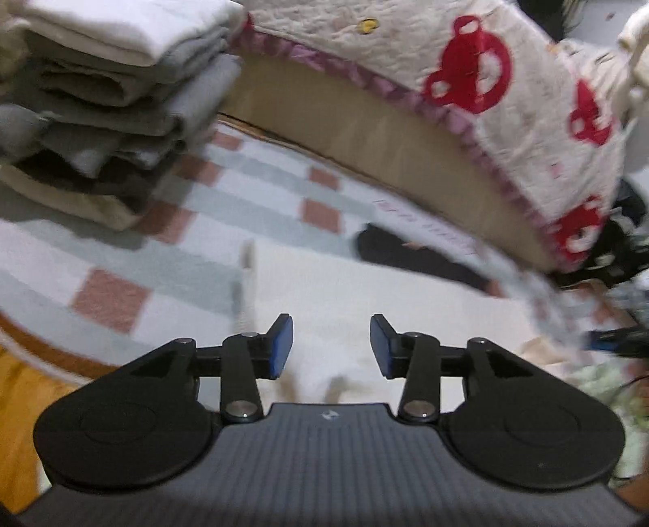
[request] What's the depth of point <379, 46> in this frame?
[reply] 49.9 cm
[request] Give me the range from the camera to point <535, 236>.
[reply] 75.5 cm
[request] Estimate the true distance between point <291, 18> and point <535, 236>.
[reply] 86.0 cm
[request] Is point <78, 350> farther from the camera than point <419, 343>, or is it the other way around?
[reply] Point <78, 350>
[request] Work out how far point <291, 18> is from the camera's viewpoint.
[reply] 47.2 cm
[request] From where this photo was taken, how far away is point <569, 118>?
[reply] 53.7 cm
